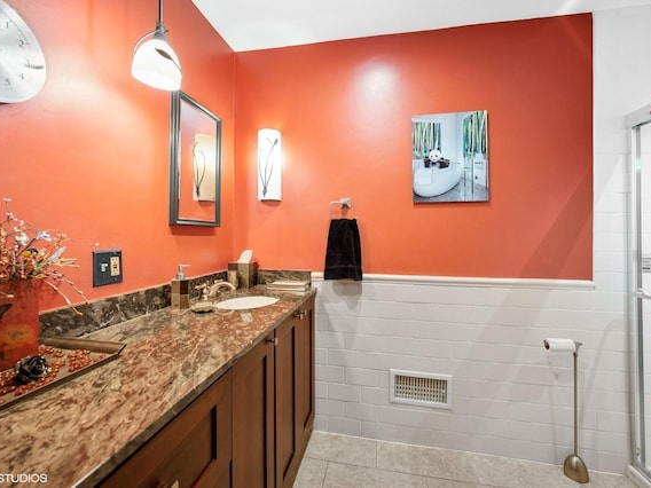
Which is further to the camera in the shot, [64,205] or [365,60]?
[365,60]

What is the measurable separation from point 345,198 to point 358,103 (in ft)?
1.93

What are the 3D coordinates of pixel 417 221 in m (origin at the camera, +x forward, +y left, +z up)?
(1.72, -0.54, 0.13)

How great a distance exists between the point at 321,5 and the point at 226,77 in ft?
2.31

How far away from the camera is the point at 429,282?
5.60 feet

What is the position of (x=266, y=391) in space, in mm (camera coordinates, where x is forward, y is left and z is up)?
(1045, 216, -533)

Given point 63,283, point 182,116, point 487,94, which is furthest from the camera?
point 487,94

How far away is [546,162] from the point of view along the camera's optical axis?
1.60 metres

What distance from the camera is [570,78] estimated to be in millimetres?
1594

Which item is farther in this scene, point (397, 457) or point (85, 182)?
point (397, 457)

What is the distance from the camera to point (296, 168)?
1.85m

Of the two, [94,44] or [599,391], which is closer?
[94,44]

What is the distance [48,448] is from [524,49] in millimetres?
2368

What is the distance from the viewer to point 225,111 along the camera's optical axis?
1810mm

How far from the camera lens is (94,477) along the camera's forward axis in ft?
1.21

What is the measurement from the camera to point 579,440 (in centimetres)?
158

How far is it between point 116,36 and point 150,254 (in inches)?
33.1

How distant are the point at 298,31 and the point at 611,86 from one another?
5.68ft

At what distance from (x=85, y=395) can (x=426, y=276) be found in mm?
1574

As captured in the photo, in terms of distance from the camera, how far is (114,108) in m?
1.06

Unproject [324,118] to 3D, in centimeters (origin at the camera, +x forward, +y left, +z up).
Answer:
(182, 1, 79)

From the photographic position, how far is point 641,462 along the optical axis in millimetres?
1493

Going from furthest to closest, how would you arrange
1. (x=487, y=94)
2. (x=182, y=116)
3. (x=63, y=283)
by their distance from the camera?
(x=487, y=94)
(x=182, y=116)
(x=63, y=283)
